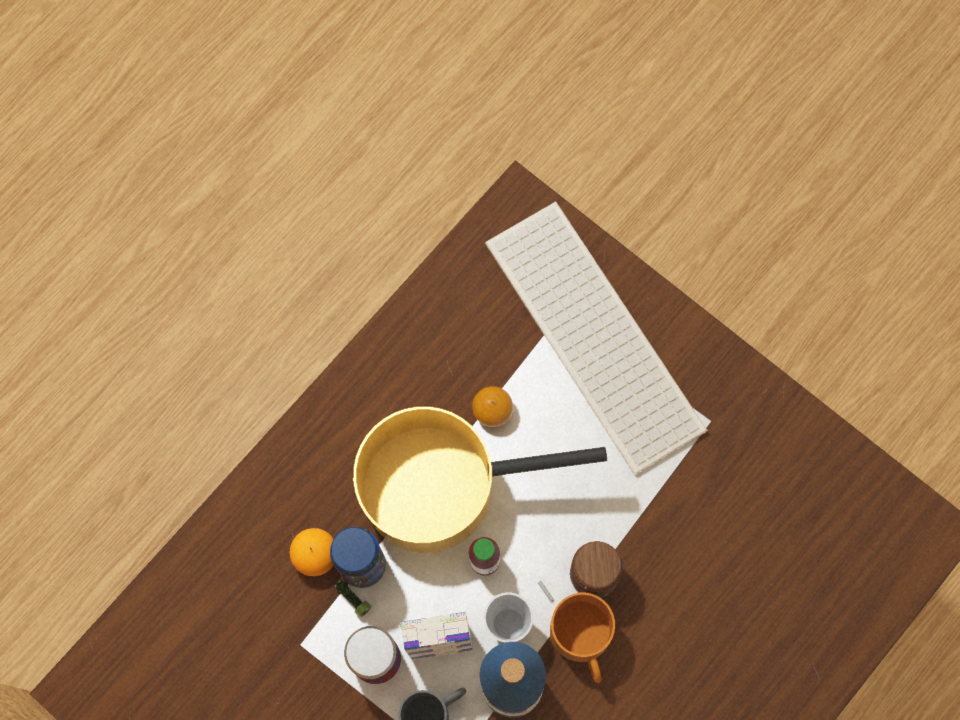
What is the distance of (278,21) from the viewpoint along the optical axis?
3638mm

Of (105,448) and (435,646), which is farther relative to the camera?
(105,448)

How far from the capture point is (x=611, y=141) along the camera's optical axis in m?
3.546

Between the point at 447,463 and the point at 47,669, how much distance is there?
1255 millimetres

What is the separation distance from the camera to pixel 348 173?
3537 millimetres

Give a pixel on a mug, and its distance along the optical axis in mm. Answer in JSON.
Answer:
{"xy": [428, 705], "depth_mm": 2349}

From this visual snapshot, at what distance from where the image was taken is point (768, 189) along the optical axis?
11.514 ft

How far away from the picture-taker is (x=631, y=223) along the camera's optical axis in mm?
3494

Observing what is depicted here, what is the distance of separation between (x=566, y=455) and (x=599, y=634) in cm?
27.9

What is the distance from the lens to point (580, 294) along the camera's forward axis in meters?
2.498

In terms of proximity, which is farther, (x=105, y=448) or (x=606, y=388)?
(x=105, y=448)

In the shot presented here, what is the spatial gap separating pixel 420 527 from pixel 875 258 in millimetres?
1480

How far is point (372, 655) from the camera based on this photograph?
2.265 meters

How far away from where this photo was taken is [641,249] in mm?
3478

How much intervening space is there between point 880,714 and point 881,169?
1.165 m

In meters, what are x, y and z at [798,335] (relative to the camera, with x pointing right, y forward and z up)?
(0.676, 3.421, 0.052)

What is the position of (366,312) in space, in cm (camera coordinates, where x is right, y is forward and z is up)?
(-24.3, 345.2, 10.2)

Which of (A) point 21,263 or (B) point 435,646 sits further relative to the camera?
(A) point 21,263
